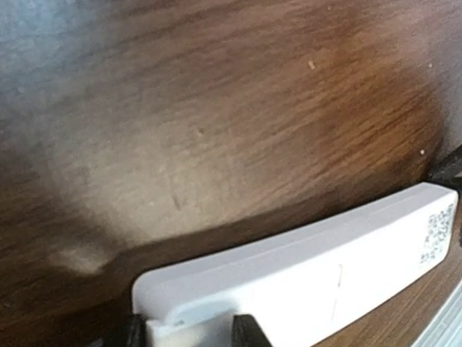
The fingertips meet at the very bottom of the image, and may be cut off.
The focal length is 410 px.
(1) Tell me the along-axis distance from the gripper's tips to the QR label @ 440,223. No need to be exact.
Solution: 5 centimetres
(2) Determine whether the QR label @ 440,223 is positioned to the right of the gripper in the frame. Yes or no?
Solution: yes
